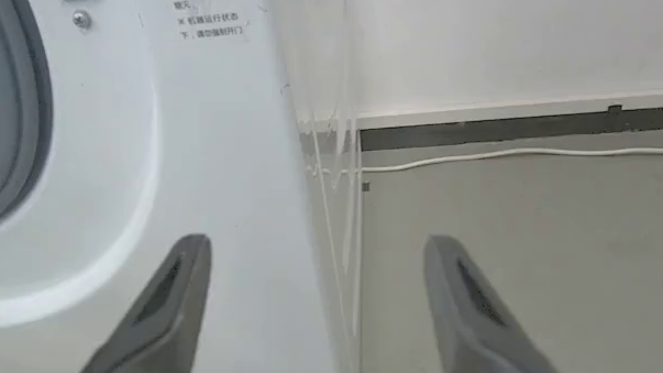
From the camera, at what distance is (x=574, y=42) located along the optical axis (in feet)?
2.63

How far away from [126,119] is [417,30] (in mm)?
585

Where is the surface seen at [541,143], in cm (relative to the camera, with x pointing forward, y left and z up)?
(88.0, -33.0, 6.8)

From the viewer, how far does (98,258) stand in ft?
1.23

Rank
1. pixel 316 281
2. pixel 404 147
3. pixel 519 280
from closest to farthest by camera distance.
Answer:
1. pixel 316 281
2. pixel 519 280
3. pixel 404 147

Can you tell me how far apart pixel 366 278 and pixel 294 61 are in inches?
18.91

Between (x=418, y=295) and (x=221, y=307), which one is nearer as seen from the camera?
(x=221, y=307)

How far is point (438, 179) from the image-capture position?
0.86m

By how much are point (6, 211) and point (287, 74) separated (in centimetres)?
24.0

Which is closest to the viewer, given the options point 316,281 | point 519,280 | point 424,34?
point 316,281

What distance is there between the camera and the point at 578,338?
61.4cm

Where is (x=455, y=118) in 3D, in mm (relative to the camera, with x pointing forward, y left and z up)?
(879, -195, 108)

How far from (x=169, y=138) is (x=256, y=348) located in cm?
19.1

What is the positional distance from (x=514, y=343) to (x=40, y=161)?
0.33 meters

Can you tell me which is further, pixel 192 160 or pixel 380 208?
pixel 380 208

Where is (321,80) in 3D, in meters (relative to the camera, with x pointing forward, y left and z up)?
(0.397, 0.008, 0.077)

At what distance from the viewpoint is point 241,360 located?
417mm

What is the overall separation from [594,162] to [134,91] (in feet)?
2.44

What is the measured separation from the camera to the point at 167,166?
30.0 centimetres

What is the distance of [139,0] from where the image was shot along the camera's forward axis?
0.24 meters

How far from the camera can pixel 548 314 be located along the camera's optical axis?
2.108ft

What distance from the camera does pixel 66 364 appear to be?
0.44m

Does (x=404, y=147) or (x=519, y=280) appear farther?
(x=404, y=147)
